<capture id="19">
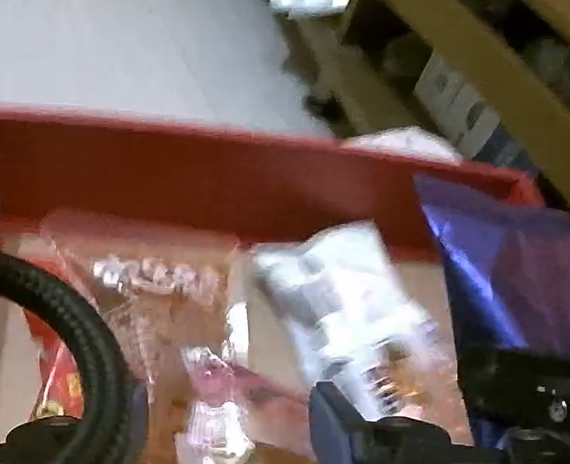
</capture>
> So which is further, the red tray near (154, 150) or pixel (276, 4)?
pixel (276, 4)
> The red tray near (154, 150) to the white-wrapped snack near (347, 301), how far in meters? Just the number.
0.109
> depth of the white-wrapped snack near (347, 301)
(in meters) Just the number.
0.268
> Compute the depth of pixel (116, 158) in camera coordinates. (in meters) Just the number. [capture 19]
0.255
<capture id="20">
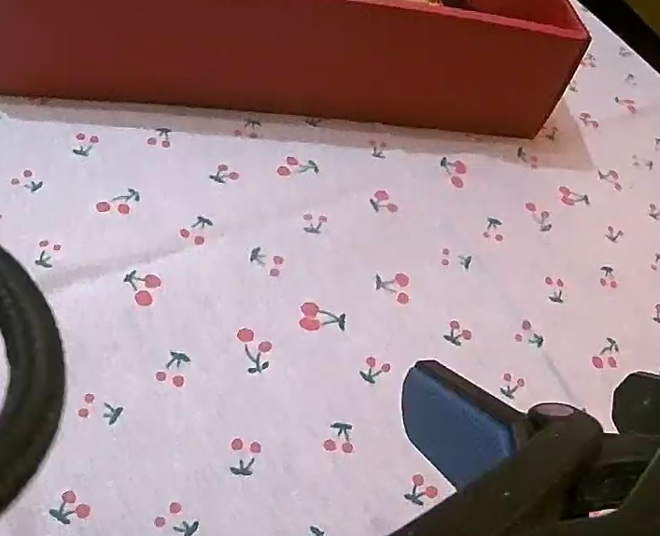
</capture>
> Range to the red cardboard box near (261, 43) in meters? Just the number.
0.286
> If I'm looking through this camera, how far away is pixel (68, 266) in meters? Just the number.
0.247
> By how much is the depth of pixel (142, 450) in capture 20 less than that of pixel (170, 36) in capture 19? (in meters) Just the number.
0.760
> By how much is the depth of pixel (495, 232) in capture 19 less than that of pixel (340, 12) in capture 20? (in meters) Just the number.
0.103
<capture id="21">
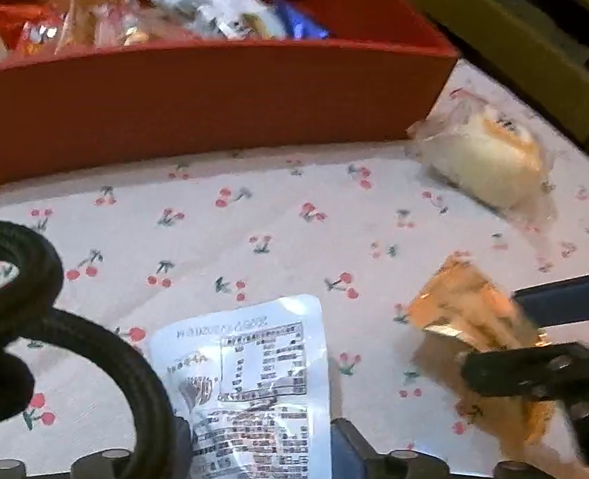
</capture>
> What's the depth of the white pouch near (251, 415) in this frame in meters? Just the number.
0.152
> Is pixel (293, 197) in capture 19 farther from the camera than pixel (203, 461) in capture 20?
yes
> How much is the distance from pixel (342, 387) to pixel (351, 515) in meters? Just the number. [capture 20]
0.047
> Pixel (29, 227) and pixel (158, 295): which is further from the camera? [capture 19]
pixel (29, 227)
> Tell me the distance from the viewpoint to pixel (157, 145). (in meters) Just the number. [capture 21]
0.247
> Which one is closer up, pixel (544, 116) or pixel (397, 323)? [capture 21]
pixel (397, 323)
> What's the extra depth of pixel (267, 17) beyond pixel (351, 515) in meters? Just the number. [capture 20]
0.050
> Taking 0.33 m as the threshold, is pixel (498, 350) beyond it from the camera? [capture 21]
no
